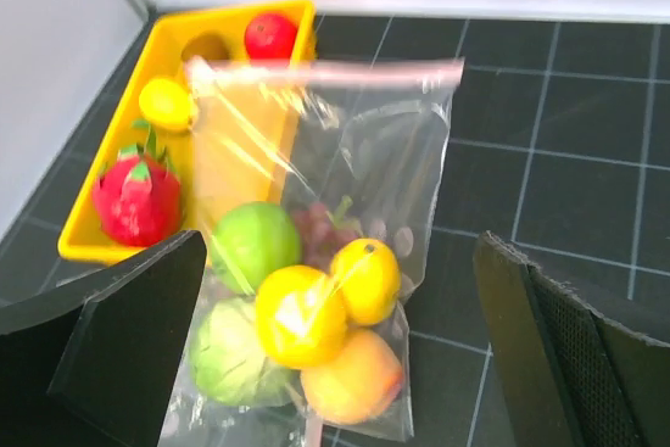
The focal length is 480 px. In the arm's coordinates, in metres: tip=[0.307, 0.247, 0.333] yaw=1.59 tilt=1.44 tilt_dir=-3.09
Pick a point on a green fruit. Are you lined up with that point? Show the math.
Green fruit: pixel (255, 240)
Spot straight below the gripper: (444, 401)
Gap right in the picture ≈ -0.128 m
Gap up in the picture ≈ 0.107 m
Picture right, in the arm's axes = (cos(yaw), sin(yaw)) = (cos(1.59), sin(1.59)) = (-0.019, 1.000)
Picture up, in the arm's axes = (-sin(yaw), cos(yaw)) = (-1.000, -0.019)
Move = gap right · picture right + gap up · picture up = -0.128 · (-0.019, 1.000) + 0.107 · (-1.000, -0.019) = (-0.105, -0.130) m
New position = tip + move = (0.307, 0.247) + (-0.105, -0.130) = (0.202, 0.117) m
Distance to move = √((-0.105)² + (-0.130)²) = 0.167 m
Lined up (within 0.02 m)? 0.167 ≥ 0.02, so no
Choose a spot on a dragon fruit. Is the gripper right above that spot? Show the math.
Dragon fruit: pixel (137, 196)
Spot straight below the gripper: (444, 401)
Gap right in the picture ≈ -0.288 m
Gap up in the picture ≈ 0.195 m
Picture right, in the arm's axes = (cos(yaw), sin(yaw)) = (cos(1.59), sin(1.59)) = (-0.019, 1.000)
Picture up, in the arm's axes = (-sin(yaw), cos(yaw)) = (-1.000, -0.019)
Move = gap right · picture right + gap up · picture up = -0.288 · (-0.019, 1.000) + 0.195 · (-1.000, -0.019) = (-0.190, -0.292) m
New position = tip + move = (0.307, 0.247) + (-0.190, -0.292) = (0.117, -0.045) m
Distance to move = √((-0.190)² + (-0.292)²) = 0.348 m
Lined up (within 0.02 m)? 0.348 ≥ 0.02, so no
